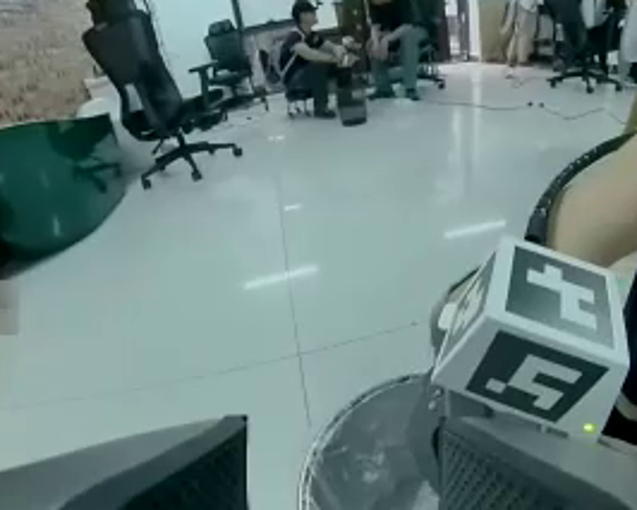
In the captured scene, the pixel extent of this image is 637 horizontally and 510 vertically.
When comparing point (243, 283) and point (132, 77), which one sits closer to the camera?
point (243, 283)

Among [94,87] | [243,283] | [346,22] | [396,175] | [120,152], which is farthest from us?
[346,22]

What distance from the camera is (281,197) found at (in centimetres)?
164.4

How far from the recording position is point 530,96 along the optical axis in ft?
8.57

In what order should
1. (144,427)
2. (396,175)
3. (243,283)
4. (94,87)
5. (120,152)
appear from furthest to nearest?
1. (94,87)
2. (120,152)
3. (396,175)
4. (243,283)
5. (144,427)

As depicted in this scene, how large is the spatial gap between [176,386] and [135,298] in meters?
0.49

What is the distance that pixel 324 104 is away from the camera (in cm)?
292.5

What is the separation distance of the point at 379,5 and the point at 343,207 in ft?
8.42

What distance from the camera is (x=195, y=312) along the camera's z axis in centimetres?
103.7

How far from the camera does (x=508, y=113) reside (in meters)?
2.25

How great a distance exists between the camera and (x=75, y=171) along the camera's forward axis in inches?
66.98

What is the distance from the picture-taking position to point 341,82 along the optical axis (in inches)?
107.19

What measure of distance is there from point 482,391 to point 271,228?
4.165 ft

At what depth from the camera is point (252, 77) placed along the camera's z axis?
14.679 feet

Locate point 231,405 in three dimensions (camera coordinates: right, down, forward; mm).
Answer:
(-190, 325, 740)

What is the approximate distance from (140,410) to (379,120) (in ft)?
7.92

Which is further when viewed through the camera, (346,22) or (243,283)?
(346,22)

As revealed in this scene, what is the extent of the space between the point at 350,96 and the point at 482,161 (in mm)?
1441

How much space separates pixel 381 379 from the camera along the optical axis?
723mm

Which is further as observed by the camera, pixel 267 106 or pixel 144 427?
pixel 267 106

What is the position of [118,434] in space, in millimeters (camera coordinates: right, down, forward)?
(-450, 401, 712)

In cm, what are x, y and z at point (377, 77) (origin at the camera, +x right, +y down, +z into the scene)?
(55.6, -172.3, 325.3)

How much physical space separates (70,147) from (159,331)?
1332 mm
